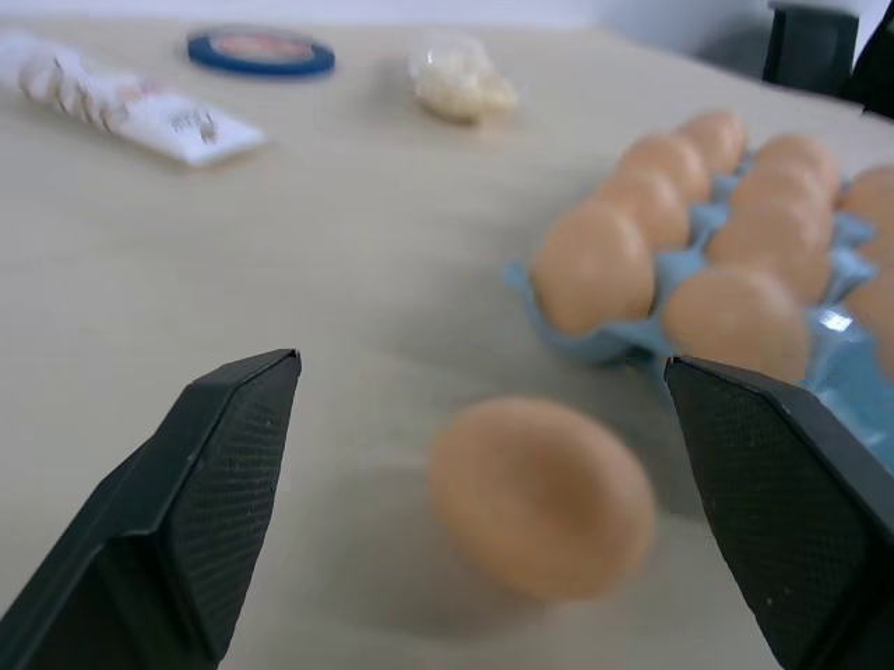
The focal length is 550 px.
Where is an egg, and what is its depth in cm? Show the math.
Position in the image: (544, 497)
Edges: (460, 413), (622, 575)
Size in pixels = sqrt((622 - 460)**2 + (575 - 413)**2) = 229 px
Actual size ~ 4.5 cm
Distance from the camera = focal length * actual size / size in pixels = 550 * 4.5 / 229 = 10.8 cm
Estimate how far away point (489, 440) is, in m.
0.11
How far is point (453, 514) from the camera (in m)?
0.10
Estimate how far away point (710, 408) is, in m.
0.09
